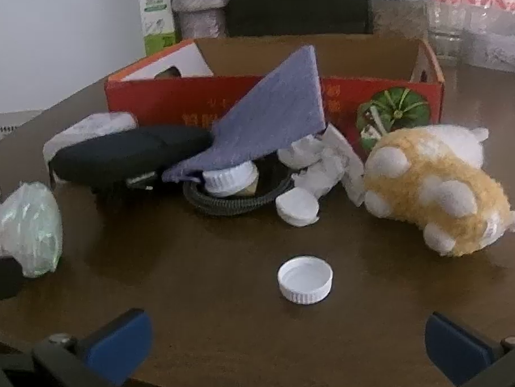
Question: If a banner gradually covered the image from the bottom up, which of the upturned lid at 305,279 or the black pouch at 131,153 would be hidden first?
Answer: the upturned lid

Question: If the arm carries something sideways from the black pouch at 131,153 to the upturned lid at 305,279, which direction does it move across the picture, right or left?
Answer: right

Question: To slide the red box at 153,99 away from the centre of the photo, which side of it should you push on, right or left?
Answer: right

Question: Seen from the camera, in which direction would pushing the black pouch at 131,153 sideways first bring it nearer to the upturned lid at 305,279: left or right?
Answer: right

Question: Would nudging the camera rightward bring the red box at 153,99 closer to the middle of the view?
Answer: no

